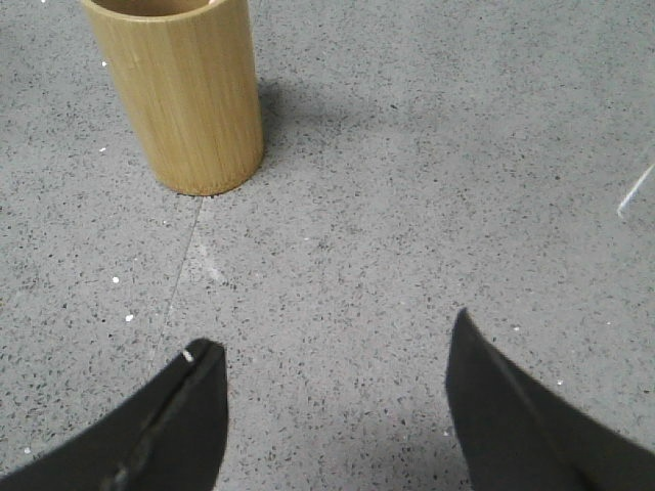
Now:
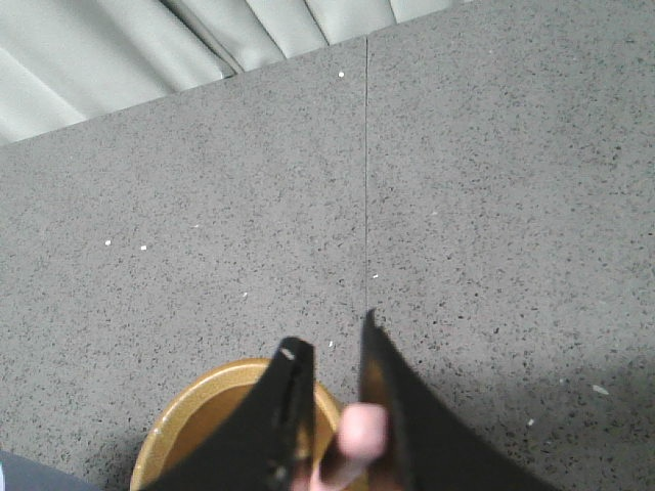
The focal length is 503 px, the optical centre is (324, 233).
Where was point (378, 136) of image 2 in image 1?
out of view
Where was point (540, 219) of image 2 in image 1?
[388, 17]
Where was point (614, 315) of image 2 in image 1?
[414, 72]
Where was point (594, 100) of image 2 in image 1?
out of view
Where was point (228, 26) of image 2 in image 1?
out of view
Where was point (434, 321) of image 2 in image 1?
[296, 57]
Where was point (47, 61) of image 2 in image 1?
out of view
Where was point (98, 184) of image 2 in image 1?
out of view
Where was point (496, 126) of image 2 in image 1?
out of view
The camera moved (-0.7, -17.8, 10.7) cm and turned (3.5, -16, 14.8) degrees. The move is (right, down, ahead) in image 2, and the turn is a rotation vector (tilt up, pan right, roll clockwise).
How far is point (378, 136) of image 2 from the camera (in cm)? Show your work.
Match in image 1: out of view, so can't triangulate
Depth by eye ≈ 42.0 cm
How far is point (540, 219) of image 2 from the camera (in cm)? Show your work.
Match in image 1: (388, 17)
Lens distortion: small
Corrected for the turn = (388, 17) rotated by (-3.5, 16, -14.8) degrees = (477, 13)
Disparity in y = 13 - 219 = -206 px
Pixels from centre = 13 - 233 = -220 px
Depth = (focal length × move down - pixels from centre × move ahead) / disparity = (503 × (-17.8) - (-220) × 10.7) / (-206) = (-8953.4 - (-2354)) / (-206) = -6599.4 / (-206) = 32.0 cm
